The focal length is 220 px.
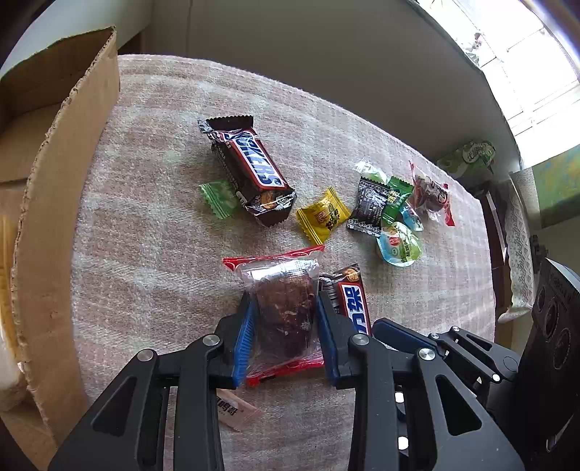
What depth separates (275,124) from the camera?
6.49 inches

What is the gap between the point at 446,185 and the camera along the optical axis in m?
0.22

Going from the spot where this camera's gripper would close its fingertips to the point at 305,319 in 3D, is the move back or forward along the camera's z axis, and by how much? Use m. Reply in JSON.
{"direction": "back", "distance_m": 0.026}

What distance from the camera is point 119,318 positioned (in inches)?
3.62

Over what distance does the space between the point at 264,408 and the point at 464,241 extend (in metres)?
0.35

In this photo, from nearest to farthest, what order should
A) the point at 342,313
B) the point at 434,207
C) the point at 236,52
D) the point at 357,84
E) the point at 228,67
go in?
the point at 342,313
the point at 228,67
the point at 434,207
the point at 236,52
the point at 357,84

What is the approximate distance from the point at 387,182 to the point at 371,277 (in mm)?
91

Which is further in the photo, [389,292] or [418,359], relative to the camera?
[389,292]

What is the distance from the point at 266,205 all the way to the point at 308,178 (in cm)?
5.3

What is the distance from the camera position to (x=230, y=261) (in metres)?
0.12

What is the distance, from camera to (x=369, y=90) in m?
0.51

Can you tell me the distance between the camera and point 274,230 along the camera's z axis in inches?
5.64

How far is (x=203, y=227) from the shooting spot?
125 millimetres

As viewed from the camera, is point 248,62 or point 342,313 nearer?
point 342,313

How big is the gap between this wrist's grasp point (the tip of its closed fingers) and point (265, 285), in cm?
3.3

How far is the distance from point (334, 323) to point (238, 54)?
2.046 feet

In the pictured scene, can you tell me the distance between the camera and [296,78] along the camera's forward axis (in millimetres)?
500

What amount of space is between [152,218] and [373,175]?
0.18 meters

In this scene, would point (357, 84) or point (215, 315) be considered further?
point (357, 84)

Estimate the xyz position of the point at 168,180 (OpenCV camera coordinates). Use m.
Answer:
(-0.073, -0.037, 0.121)

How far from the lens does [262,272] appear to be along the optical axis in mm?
105

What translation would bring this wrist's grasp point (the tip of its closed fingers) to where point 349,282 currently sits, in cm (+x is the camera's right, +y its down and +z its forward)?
(4.0, -0.9, 0.3)

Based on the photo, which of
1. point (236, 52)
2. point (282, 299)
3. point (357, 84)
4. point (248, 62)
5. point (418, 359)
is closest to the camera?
point (418, 359)

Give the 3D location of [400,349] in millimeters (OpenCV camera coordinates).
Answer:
(83, 79, 132)

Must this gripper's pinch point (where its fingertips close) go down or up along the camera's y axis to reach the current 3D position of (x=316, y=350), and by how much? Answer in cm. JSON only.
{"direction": "down", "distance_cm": 2.8}

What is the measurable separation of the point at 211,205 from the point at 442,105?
0.80 metres

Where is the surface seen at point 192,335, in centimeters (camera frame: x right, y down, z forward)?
(-5.2, 5.2, 10.8)
